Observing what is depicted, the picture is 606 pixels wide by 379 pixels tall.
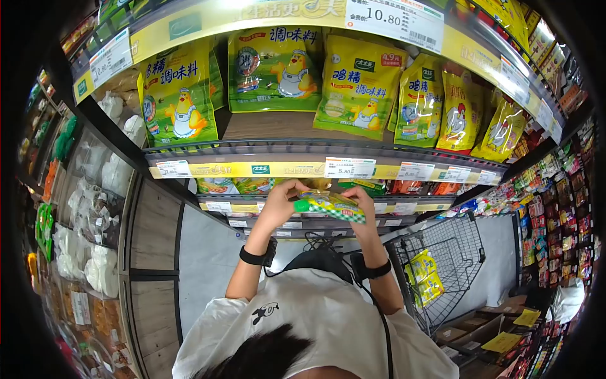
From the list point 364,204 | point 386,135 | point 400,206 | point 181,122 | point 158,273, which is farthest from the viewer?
point 158,273

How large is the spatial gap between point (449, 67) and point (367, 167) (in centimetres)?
25.2

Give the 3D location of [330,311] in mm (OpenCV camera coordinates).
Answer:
(32, 190, 271)

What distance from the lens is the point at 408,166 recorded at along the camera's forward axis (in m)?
0.32

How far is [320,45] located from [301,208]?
0.28 meters

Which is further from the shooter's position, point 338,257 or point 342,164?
point 338,257

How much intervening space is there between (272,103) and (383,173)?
0.766 feet

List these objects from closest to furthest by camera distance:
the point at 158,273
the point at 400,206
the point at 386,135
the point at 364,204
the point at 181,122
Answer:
1. the point at 181,122
2. the point at 386,135
3. the point at 364,204
4. the point at 400,206
5. the point at 158,273

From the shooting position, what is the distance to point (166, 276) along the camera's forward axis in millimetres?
1061

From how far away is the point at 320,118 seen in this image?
318mm

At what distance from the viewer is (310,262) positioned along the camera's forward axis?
22.24 inches

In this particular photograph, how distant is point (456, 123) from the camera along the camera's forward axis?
26.9 cm

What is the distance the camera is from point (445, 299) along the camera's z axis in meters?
0.72

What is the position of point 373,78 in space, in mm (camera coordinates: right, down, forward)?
(96, -176, 250)

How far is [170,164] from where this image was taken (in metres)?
0.29

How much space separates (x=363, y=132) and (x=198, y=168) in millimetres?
300

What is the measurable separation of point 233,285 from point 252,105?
14.04 inches

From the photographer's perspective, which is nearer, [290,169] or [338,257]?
[290,169]

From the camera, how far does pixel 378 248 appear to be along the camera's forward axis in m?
0.37

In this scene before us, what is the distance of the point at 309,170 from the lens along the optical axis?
0.32m

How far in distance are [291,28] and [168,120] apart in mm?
250

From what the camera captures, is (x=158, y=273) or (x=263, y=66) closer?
(x=263, y=66)

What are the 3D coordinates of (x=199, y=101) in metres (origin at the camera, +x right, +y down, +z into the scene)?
(-0.178, -0.147, 0.250)
